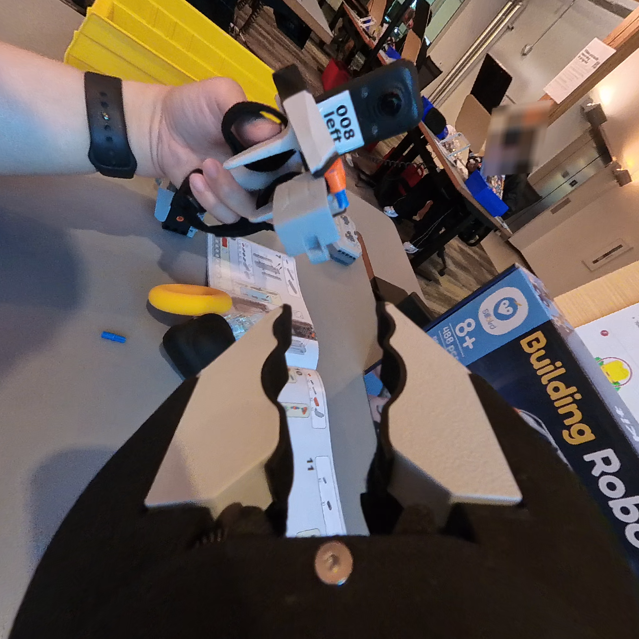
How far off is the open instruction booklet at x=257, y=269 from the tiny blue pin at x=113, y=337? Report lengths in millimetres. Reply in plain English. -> The direct distance between the tiny blue pin at x=113, y=337 and the open instruction booklet at x=257, y=269 works out to 190 mm.
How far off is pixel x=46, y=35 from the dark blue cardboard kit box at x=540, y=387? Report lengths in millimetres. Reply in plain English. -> The direct distance between the dark blue cardboard kit box at x=540, y=387 and pixel x=46, y=35 works out to 657 mm.
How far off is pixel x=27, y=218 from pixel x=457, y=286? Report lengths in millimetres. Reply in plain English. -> The direct distance between pixel x=457, y=286 and pixel x=27, y=218 works out to 3467 mm.
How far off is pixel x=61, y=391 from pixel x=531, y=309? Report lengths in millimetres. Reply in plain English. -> The direct distance between pixel x=531, y=309 and pixel x=61, y=391 works out to 362 mm.
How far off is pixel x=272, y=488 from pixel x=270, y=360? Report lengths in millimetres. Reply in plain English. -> The direct distance between pixel x=270, y=360 and pixel x=272, y=488 works out to 38 mm.
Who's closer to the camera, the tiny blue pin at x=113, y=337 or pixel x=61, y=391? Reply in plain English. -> Depth-wise, of the tiny blue pin at x=113, y=337 and pixel x=61, y=391, the nearer is pixel x=61, y=391.
